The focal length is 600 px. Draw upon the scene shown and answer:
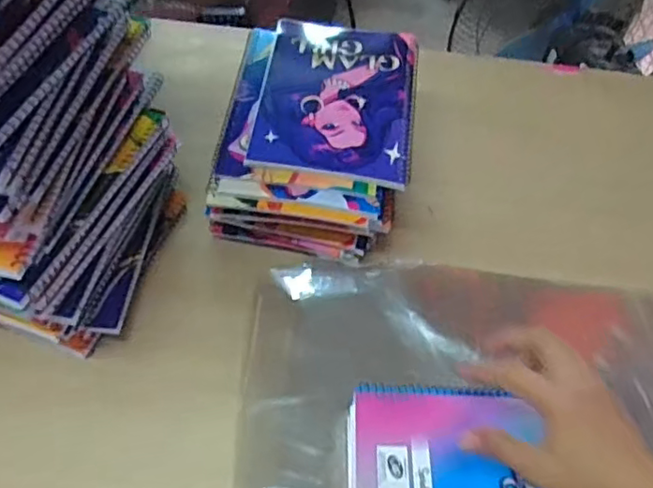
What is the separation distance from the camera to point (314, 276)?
610 millimetres

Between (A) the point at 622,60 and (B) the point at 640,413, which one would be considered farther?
(A) the point at 622,60

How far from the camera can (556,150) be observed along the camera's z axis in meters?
0.813

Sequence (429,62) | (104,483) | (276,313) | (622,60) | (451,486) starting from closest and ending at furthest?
1. (451,486)
2. (104,483)
3. (276,313)
4. (429,62)
5. (622,60)

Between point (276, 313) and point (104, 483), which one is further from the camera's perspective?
point (276, 313)

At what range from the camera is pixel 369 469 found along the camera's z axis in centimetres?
46.0

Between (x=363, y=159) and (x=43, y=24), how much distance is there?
0.290 metres

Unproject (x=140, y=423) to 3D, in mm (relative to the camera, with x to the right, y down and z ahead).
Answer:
(-165, 160, 536)

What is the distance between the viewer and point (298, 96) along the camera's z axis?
594 mm

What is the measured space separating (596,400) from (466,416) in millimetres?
125

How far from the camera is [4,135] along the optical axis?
0.342 metres

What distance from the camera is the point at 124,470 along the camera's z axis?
1.674 feet

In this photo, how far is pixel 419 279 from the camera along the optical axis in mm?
612

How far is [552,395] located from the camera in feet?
1.223

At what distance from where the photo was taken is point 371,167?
555 millimetres

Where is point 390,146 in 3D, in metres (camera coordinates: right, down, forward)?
(0.060, -0.091, 0.566)

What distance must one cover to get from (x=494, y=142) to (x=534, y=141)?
2.11 inches

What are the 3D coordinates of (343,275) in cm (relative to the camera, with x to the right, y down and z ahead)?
(1.7, 3.2, 61.3)

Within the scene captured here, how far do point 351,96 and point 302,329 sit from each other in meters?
0.234

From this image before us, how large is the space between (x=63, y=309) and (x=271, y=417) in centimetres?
19.6

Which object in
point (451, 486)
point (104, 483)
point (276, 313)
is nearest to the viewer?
point (451, 486)

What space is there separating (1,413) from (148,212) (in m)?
0.223
